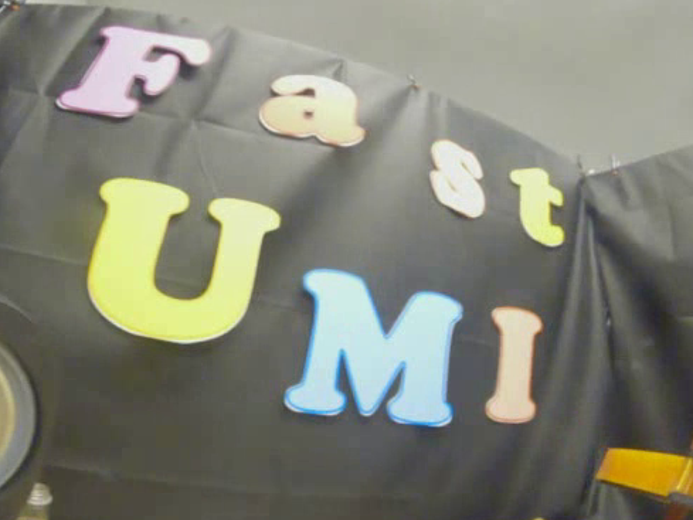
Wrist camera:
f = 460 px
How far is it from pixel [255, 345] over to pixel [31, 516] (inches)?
Straight line: 21.1 in.
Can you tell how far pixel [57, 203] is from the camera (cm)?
Roughly 76.5 cm from the viewpoint.
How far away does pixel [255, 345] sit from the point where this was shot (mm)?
About 835 mm.
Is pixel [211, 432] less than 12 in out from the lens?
no
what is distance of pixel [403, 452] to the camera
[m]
Approximately 0.859 m.
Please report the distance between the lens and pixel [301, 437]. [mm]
Estimated at 804 mm.
